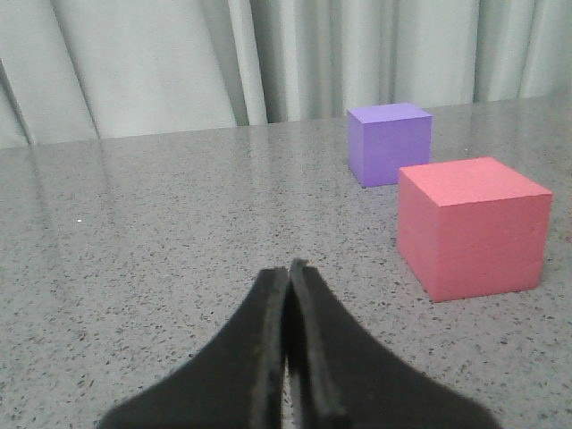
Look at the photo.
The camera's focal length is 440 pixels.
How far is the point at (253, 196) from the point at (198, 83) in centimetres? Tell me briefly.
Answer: Close to 27.5 cm.
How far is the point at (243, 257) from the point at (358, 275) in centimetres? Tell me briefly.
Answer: Close to 8.0 cm.
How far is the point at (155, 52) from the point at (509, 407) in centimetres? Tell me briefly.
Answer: Close to 56.0 cm.
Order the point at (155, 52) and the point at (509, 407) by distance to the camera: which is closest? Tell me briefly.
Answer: The point at (509, 407) is closest.
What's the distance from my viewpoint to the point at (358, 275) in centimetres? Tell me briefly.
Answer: Roughly 27.1 cm from the viewpoint.
